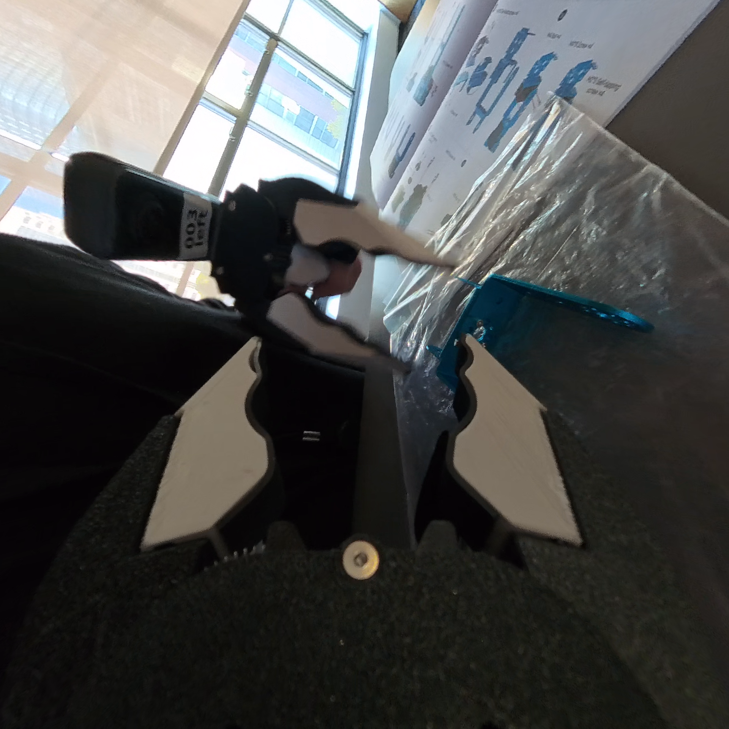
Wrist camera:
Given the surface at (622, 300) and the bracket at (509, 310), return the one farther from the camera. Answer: The farther one is the bracket at (509, 310).
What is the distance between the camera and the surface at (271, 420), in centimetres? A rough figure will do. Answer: The camera is 26 centimetres from the surface at (271, 420).
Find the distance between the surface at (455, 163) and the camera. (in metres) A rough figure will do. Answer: The camera is 0.25 metres from the surface at (455, 163).
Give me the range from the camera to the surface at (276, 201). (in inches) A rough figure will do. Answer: 8 inches.
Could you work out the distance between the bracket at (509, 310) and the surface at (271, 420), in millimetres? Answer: The distance is about 198 millimetres.
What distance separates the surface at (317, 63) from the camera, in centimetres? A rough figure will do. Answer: The depth is 300 centimetres.
